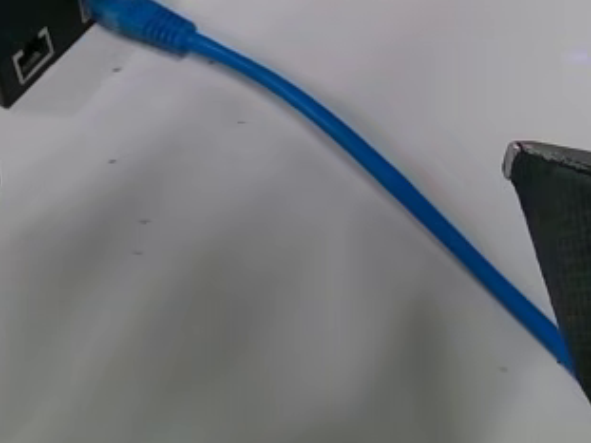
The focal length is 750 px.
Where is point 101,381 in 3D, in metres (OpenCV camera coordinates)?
(-0.038, 0.032, 0.148)

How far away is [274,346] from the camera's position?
0.157 metres

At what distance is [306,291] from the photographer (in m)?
0.164

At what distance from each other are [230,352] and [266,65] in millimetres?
81

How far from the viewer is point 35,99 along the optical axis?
187 millimetres

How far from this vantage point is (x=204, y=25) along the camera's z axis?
0.676ft

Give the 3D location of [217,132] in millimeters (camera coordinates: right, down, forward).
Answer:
(-19, -22, 186)

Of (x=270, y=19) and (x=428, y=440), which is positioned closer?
(x=428, y=440)

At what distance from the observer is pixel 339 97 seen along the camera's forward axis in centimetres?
19.5

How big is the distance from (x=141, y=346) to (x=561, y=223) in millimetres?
88

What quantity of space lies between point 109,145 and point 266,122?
0.040m

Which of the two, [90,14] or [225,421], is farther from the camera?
[90,14]

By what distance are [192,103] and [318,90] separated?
1.29 inches

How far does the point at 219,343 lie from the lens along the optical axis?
0.156 meters

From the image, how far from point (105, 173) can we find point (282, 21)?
0.069m

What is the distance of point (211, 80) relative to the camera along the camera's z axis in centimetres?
19.5

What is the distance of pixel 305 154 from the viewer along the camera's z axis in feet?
0.604

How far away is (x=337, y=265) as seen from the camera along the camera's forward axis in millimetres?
169

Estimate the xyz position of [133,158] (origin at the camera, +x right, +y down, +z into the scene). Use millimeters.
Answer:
(-39, -15, 180)

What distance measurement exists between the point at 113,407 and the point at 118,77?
8.9cm
